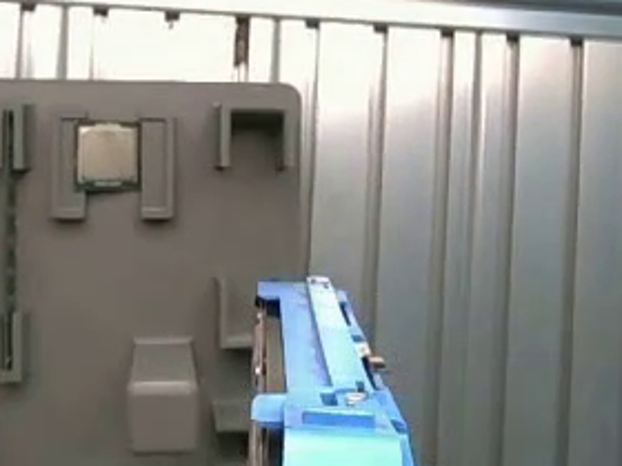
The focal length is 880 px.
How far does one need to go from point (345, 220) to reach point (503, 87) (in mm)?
123

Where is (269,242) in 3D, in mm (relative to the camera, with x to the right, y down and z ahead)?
(-23, 5, 491)

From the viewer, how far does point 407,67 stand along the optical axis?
50.9cm

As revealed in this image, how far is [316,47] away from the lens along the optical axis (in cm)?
50.2

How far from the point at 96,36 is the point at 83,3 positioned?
2.0 centimetres

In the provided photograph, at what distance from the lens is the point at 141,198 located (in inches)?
18.73

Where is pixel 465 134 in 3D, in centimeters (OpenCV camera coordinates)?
(9.0, -5.8, 51.7)

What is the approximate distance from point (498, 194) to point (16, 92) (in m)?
0.281

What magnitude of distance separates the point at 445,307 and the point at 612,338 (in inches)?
4.13

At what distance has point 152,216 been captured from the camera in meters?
0.472

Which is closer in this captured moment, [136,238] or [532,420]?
[136,238]

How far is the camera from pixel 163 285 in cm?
48.3

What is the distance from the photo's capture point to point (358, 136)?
50.8cm

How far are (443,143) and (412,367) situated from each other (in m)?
0.132

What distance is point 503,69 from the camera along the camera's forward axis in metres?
0.518

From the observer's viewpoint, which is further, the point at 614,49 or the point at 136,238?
the point at 614,49

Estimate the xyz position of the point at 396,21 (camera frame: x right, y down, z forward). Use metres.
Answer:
(0.050, -0.124, 0.506)

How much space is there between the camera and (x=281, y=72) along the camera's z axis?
498 mm

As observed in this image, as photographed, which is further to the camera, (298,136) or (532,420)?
(532,420)

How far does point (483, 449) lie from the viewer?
1.739 feet

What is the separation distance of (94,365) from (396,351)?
17.2 centimetres
